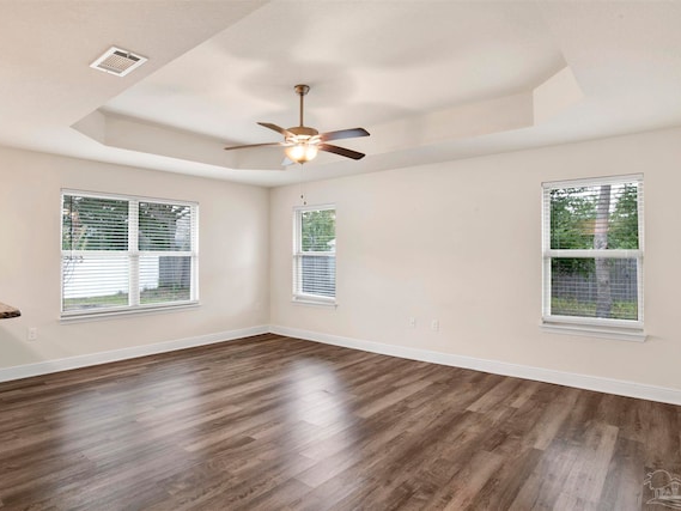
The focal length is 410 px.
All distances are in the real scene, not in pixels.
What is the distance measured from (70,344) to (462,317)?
181 inches

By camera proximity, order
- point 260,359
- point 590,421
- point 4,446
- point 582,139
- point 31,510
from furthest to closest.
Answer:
point 260,359
point 582,139
point 590,421
point 4,446
point 31,510

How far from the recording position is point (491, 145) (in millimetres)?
4308

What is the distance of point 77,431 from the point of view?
3.00m

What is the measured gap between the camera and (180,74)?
10.6ft

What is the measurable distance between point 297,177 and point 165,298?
2537 millimetres

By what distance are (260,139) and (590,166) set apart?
11.9 feet

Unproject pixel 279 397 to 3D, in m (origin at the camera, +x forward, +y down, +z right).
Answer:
(3.78, 1.32, -0.57)

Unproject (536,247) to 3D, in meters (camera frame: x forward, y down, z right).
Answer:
(4.46, -0.09, 2.09)

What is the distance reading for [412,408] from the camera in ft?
11.7

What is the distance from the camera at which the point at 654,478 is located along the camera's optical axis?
2505mm

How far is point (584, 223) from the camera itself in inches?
168

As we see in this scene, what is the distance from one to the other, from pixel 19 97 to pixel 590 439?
480 cm

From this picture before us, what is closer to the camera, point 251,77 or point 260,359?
point 251,77

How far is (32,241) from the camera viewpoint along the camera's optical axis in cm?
439

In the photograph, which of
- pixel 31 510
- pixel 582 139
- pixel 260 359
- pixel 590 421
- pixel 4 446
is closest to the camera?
pixel 31 510

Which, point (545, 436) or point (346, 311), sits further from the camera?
point (346, 311)

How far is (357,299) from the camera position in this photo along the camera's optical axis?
5.89 m

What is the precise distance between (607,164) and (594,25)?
94.1 inches

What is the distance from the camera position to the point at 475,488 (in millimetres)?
2353

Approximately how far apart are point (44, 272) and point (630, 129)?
6114 mm

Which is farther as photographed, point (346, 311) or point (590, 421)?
point (346, 311)

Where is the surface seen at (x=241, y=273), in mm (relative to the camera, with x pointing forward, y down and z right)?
(6559, 289, -1599)
